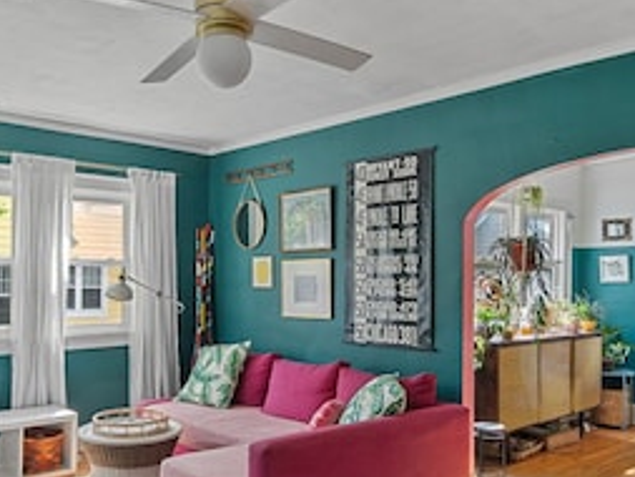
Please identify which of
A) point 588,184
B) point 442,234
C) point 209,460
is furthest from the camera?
point 588,184

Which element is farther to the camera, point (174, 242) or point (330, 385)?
point (174, 242)

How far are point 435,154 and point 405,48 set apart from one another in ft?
3.14

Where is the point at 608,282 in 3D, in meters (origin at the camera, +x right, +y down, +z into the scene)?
(2.96, 0.49, 6.97)

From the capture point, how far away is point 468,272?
4.24 meters

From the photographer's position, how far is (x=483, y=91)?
165 inches

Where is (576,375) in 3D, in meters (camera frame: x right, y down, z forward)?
(2.30, 1.25, 5.99)

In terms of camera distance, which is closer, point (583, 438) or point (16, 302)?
point (16, 302)

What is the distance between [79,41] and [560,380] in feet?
15.4

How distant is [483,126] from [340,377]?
1.88 meters

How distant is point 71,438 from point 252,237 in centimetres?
221

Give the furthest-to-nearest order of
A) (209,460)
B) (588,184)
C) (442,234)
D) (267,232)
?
(588,184), (267,232), (442,234), (209,460)

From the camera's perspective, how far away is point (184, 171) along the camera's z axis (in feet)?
19.8

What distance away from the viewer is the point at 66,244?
197 inches

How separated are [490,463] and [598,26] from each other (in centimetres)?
337

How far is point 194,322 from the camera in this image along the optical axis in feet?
19.6

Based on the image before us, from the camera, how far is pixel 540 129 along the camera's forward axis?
389 centimetres

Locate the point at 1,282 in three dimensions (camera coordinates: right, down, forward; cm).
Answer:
(-242, 35, 486)

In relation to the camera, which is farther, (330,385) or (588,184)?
(588,184)

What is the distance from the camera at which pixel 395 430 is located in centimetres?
336

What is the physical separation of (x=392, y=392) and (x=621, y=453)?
115 inches

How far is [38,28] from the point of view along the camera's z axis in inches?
128

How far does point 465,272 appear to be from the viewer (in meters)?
4.21
